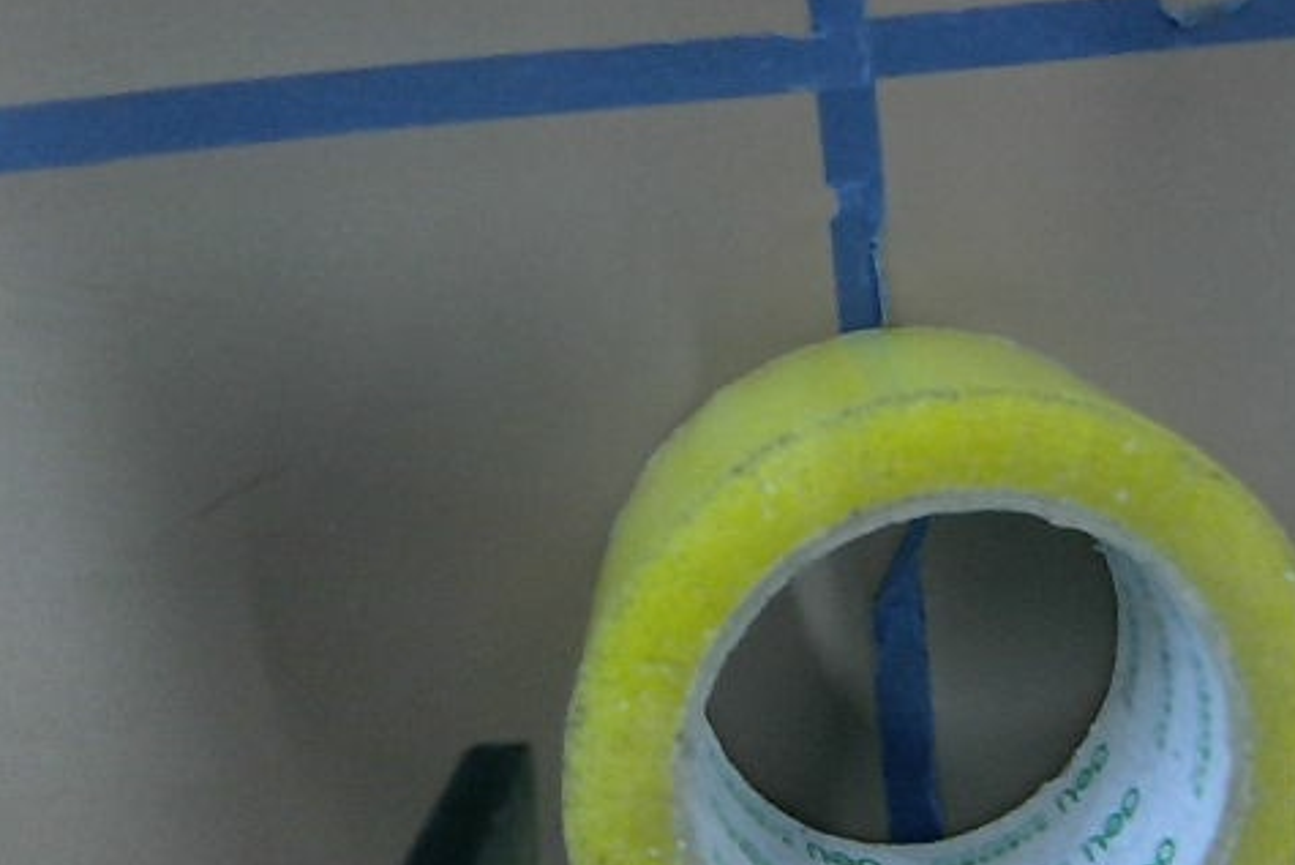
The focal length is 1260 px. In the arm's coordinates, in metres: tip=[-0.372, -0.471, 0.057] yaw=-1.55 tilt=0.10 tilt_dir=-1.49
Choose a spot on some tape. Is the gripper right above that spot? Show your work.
Tape: pixel (1151, 858)
Spot straight below the gripper: (847, 612)
Error right in the image ≈ 0.043 m
Error up in the image ≈ -0.031 m
Image right, in the arm's axes = (cos(yaw), sin(yaw)) = (cos(-1.55), sin(-1.55)) = (0.021, -1.000)
Image up, in the arm's axes = (-sin(yaw), cos(yaw)) = (1.000, 0.021)
Move = error right × image right + error up × image up = 0.043 × (0.021, -1.000) + (-0.031) × (1.000, 0.021) = (-0.030, -0.044) m
Target = tip + move = (-0.372, -0.471) + (-0.030, -0.044) = (-0.402, -0.515) m
Distance to move = √((-0.030)² + (-0.044)²) = 0.053 m
Lined up (within 0.02 m)? 0.053 ≥ 0.02, so no
